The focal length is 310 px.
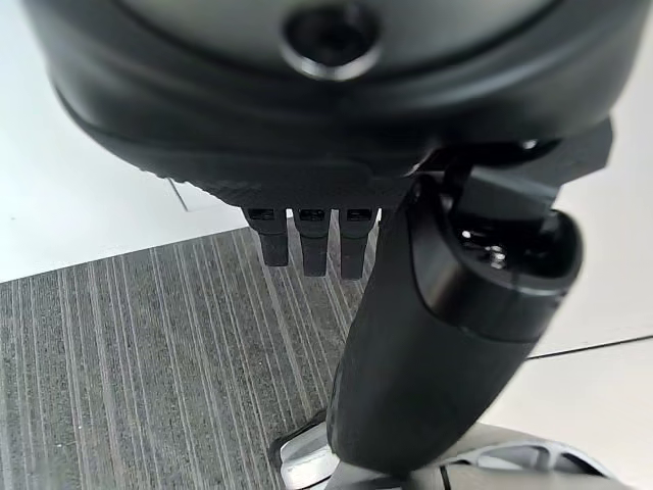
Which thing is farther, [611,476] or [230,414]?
[230,414]

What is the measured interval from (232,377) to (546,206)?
569 mm

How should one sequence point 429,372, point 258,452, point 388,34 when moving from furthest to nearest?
point 258,452
point 429,372
point 388,34

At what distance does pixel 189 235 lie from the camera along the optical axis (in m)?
0.629

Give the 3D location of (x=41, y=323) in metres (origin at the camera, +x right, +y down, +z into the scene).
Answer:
(-0.513, 0.111, 0.517)

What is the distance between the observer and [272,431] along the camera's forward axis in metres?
0.511

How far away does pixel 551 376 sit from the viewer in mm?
357

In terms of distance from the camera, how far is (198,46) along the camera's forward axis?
0.144ft

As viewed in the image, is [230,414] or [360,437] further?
[230,414]

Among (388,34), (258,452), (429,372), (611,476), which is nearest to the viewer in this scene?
(388,34)

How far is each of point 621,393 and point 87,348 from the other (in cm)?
72.7

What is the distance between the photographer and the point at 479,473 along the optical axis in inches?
3.70

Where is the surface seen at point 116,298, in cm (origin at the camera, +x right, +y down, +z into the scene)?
(-40.1, 7.3, 54.6)

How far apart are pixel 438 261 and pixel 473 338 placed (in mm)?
18

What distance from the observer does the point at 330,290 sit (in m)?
0.636

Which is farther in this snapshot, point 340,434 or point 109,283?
point 109,283

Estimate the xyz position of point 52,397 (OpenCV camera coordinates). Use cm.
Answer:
(-46.1, 22.3, 48.1)

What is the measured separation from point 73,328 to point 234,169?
0.649 m

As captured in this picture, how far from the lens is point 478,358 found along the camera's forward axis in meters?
0.064

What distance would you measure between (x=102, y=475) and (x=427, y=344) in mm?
622

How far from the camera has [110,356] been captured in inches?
20.18

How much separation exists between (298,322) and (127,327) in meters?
0.297

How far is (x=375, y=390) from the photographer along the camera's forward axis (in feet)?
0.263
